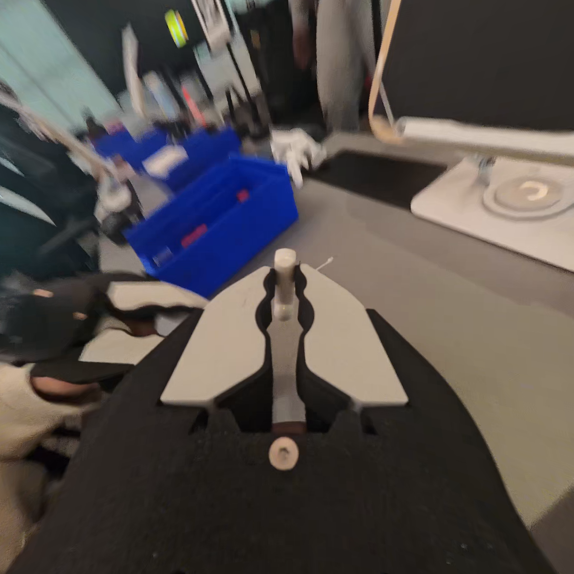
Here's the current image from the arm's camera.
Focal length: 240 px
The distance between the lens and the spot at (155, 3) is 252 centimetres.
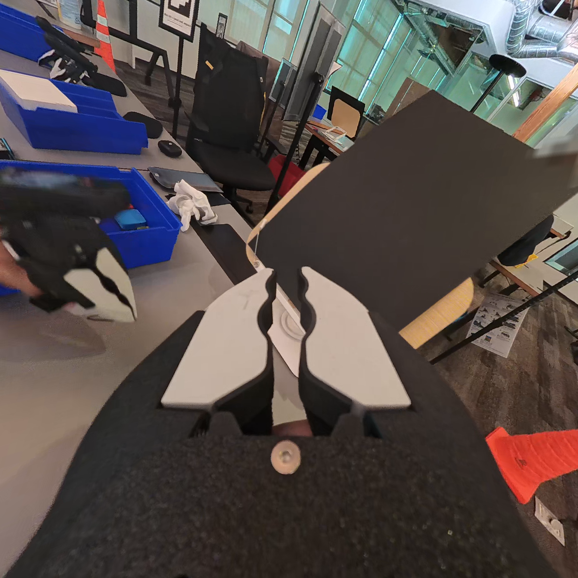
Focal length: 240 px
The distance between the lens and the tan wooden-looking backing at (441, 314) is 33 centimetres.
